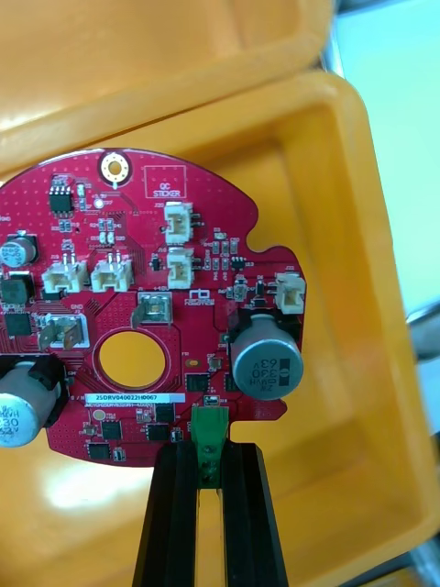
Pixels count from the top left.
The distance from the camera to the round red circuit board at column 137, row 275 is 10 cm.
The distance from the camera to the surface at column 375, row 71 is 23 cm.
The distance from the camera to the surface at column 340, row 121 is 17 cm.
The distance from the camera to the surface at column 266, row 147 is 22 cm.
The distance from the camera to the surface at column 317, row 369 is 27 cm.
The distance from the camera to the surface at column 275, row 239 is 24 cm.
